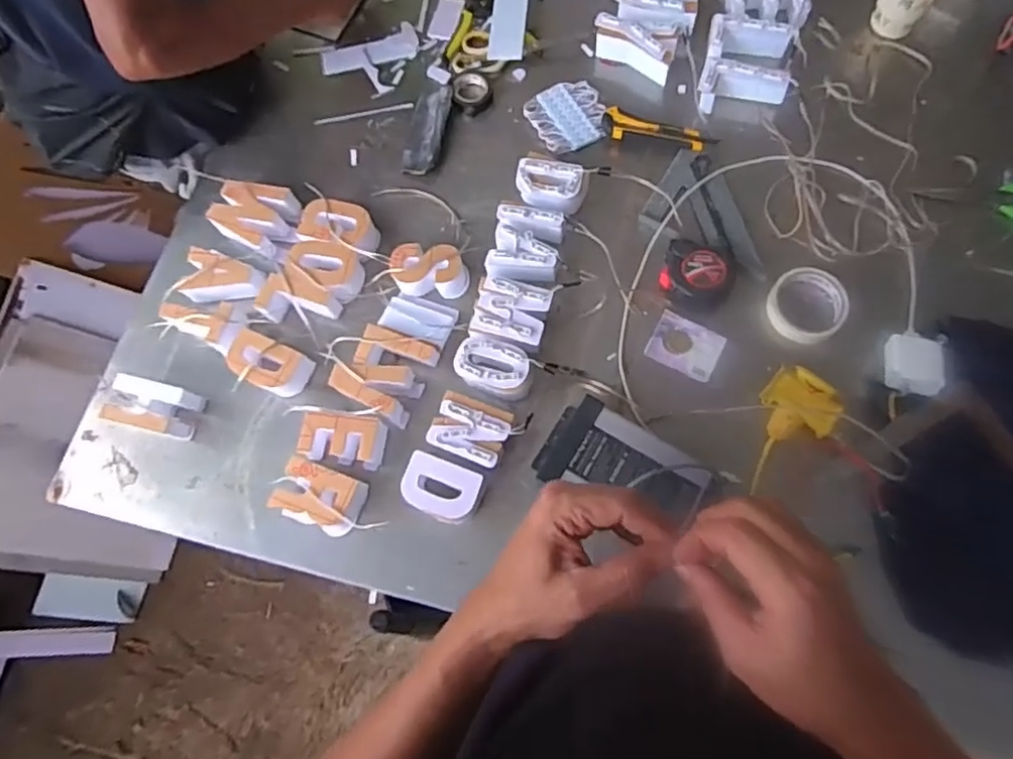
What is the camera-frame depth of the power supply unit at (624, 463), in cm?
70.5
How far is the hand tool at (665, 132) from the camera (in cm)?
86.3
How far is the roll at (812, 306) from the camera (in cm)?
77.6
